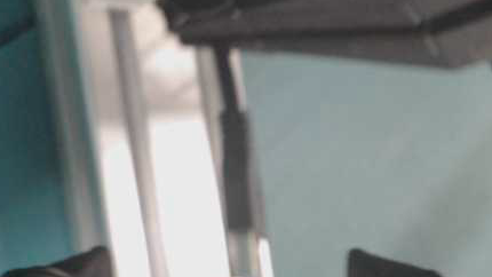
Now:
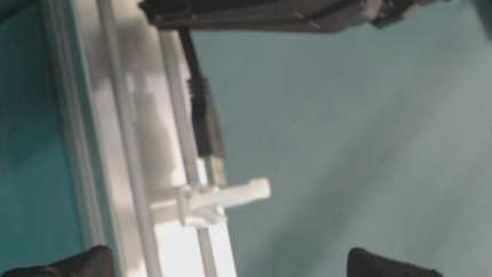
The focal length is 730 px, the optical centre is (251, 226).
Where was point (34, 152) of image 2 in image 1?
[23, 236]
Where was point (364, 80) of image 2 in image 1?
[454, 110]
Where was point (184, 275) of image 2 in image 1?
out of view
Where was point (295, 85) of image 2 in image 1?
[370, 121]
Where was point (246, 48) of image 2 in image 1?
[310, 76]
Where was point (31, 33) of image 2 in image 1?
[23, 70]
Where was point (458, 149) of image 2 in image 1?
out of view
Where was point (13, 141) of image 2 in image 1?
out of view
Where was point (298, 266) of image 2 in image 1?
out of view
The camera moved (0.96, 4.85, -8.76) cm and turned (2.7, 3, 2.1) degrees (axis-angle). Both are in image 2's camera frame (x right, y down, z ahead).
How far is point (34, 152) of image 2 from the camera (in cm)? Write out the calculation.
In image 1: (23, 236)
Lens distortion: small
Without the rotation = (23, 236) rotated by (-2.7, -3, -2.1) degrees = (-19, 280)
Disparity in y = 280 − 152 = 128 px
Pixels from centre = 280 − 226 = 54 px
Depth = (focal length × move down − pixels from centre × move ahead) ÷ disparity = (730 × 4.85 − 54 × (-8.76)) ÷ 128 = (3540.5 − (-473.04)) ÷ 128 = 4013.54 ÷ 128 = 31.4 cm
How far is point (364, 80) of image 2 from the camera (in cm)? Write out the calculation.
In image 1: (454, 110)
Lens distortion: small
Without the rotation = (454, 110) rotated by (-2.7, -3, -2.1) degrees = (409, 140)
Disparity in y = 140 − 80 = 60 px
Pixels from centre = 140 − 226 = -86 px
Depth = (focal length × move down − pixels from centre × move ahead) ÷ disparity = (730 × 4.85 − (-86) × (-8.76)) ÷ 60 = (3540.5 − 753.36) ÷ 60 = 2787.14 ÷ 60 = 46.5 cm
